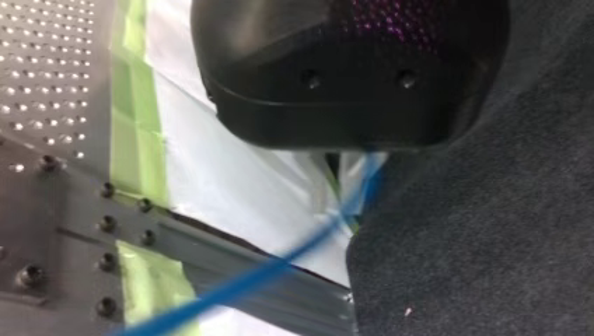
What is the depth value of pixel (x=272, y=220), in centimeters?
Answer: 47.7 cm from the camera.
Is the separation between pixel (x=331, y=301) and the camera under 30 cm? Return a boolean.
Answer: false
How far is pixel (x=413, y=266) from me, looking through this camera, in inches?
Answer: Close to 20.4 in.
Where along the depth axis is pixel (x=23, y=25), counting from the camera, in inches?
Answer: Its depth is about 13.1 in.
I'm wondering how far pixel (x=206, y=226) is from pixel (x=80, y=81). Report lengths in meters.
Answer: Just about 0.155 m.
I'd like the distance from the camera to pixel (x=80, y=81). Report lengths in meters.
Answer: About 0.347 m from the camera.
